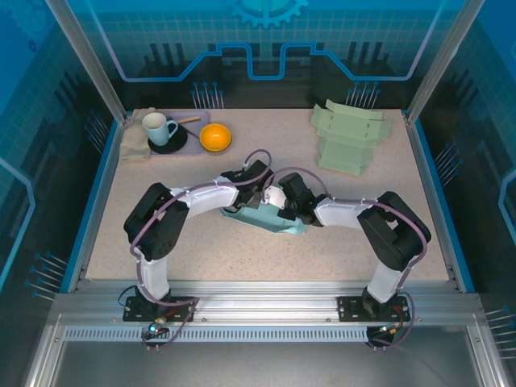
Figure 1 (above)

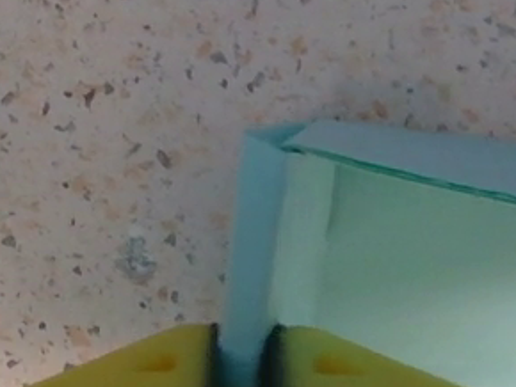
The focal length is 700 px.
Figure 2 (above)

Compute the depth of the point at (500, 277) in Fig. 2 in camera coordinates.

12.0 cm.

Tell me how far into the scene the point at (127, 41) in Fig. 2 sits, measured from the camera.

12.8 cm.

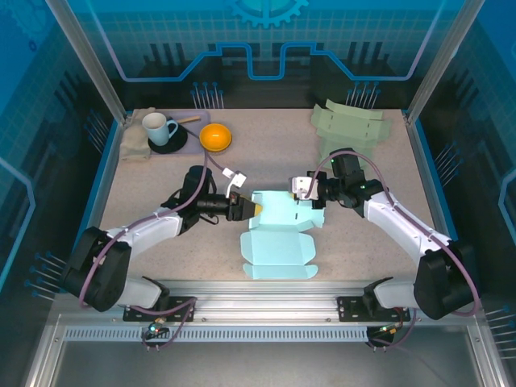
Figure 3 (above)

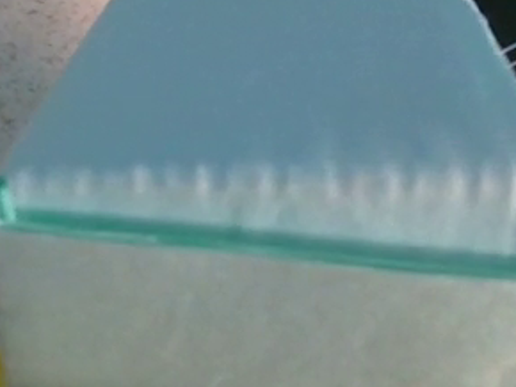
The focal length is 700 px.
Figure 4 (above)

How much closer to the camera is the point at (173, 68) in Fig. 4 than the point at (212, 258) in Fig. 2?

6.9 cm.

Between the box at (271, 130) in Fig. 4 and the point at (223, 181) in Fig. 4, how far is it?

0.6 cm.

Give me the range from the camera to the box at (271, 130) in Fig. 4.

5.2 cm.

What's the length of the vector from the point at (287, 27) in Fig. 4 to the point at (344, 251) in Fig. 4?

2.5 cm.

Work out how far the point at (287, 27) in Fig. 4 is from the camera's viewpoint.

6.6 cm.

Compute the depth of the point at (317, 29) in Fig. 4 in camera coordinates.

6.5 cm.

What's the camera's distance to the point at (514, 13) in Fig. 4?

68.7 cm.

